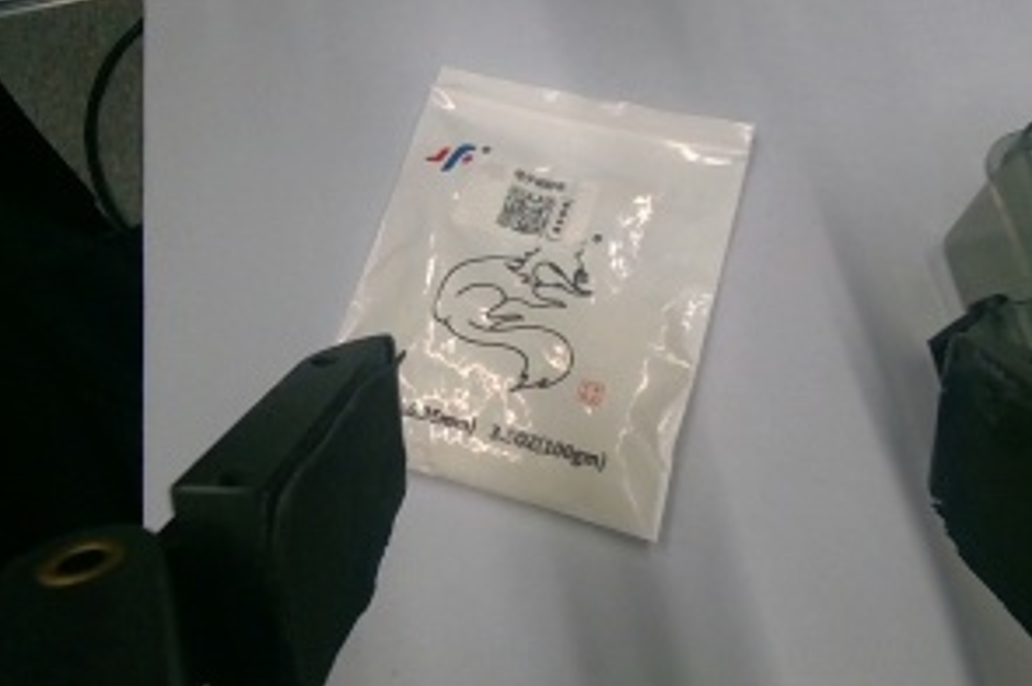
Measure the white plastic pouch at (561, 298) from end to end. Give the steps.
Physical span ≈ 7.6 cm
Edges: (372, 254), (706, 333)
Span in the image = √((706 − 372)² + (333 − 254)²) = 343 px
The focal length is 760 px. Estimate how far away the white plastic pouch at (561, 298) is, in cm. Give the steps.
Depth = focal length × physical span / span in the image = 760 × 7.6 / 343 = 16.8 cm
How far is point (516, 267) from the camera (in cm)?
16.7
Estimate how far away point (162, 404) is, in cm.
16.4
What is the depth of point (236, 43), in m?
0.194
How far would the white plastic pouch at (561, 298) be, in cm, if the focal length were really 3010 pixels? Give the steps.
Depth = focal length × physical span / span in the image = 3010 × 7.6 / 343 = 66.7 cm
